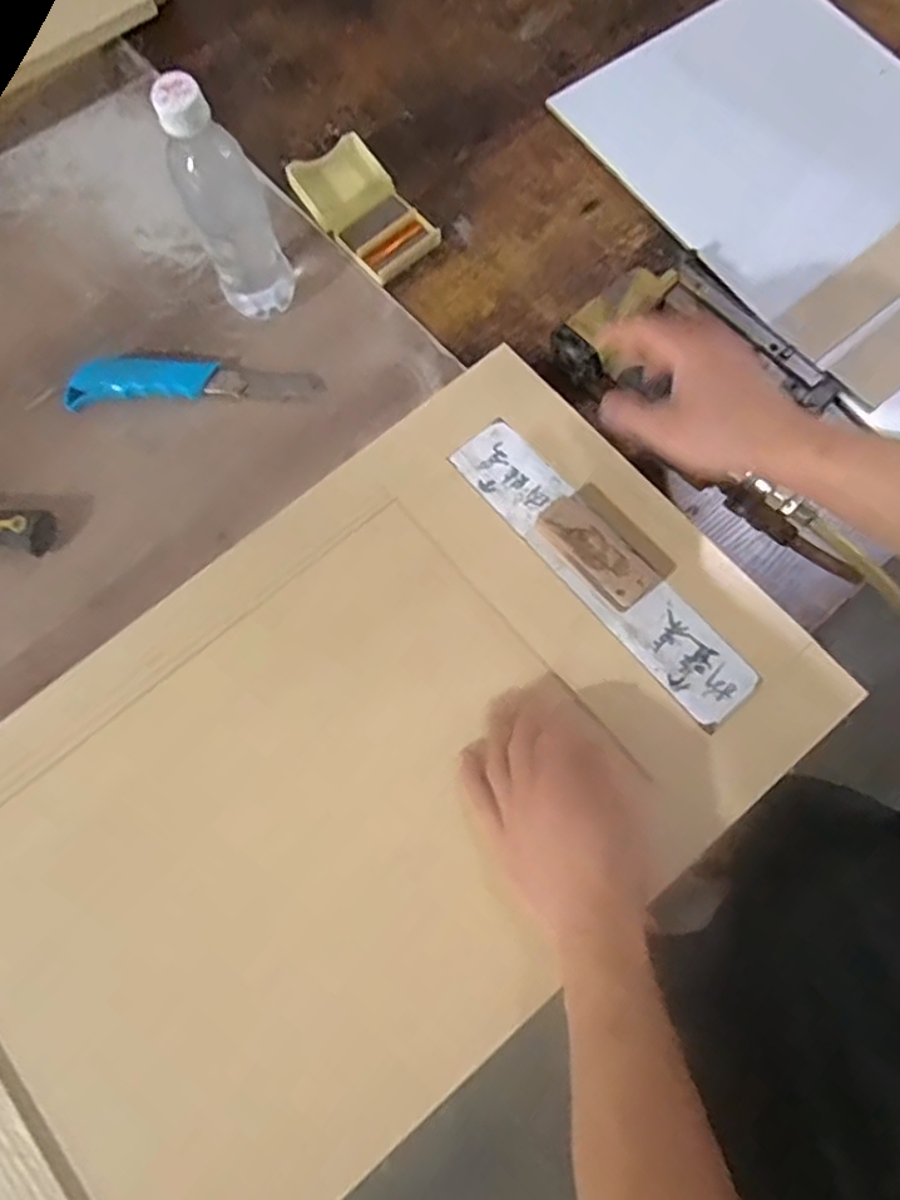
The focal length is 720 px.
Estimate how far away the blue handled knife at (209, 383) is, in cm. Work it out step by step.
Edge pixels: (63, 388), (318, 377)
Physical span parallel to the image plane ≈ 21.6 cm
Span in the image = √((318 - 63)² + (388 - 377)²) = 255 px
Depth = focal length × physical span / span in the image = 720 × 21.6 / 255 = 61.0 cm
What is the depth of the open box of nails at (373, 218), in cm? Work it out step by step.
Edge pixels: (292, 161), (394, 280)
Physical span parallel to the image plane ≈ 14.3 cm
Span in the image = √((394 - 292)² + (280 - 161)²) = 157 px
Depth = focal length × physical span / span in the image = 720 × 14.3 / 157 = 65.6 cm
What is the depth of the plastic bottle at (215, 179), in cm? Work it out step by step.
Edge pixels: (166, 72), (276, 314)
Physical span parallel to the image plane ≈ 20.1 cm
Span in the image = √((276 - 166)² + (314 - 72)²) = 266 px
Depth = focal length × physical span / span in the image = 720 × 20.1 / 266 = 54.4 cm
